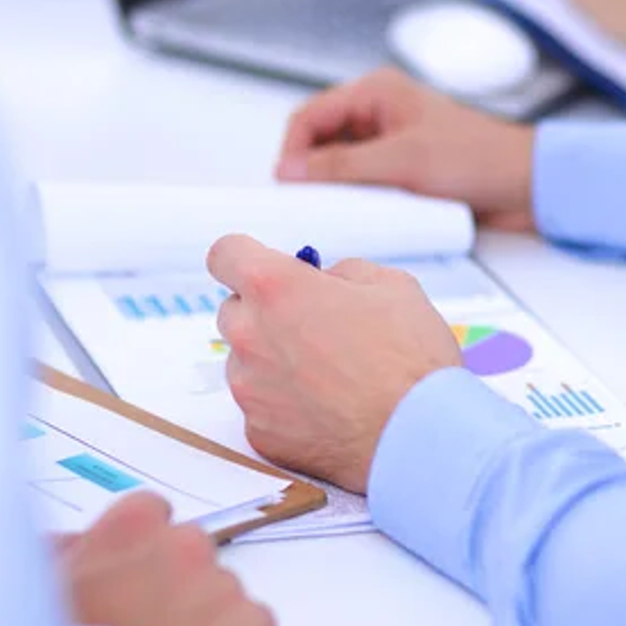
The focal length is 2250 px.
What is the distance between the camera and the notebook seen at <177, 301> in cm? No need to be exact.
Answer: around 108 cm
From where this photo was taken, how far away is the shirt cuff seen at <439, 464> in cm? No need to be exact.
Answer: around 92 cm
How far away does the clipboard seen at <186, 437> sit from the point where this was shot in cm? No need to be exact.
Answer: around 96 cm
